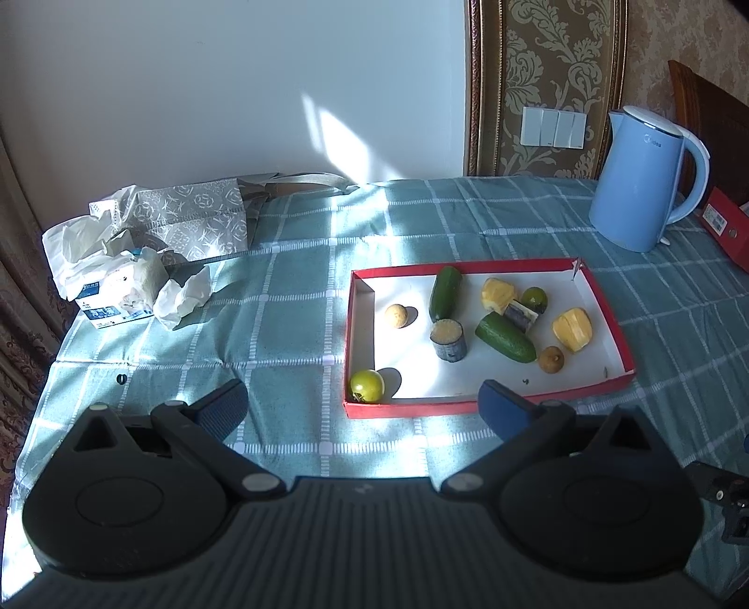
* **the green tomato at <368, 383> measured width:** 3 centimeters
* **farther of the green tomato at <368, 383> and the blue kettle at <633, 208>:** the blue kettle
* **Euclidean the green tomato at <368, 383>–the red-walled tray at <430, 385>:** 7 centimeters
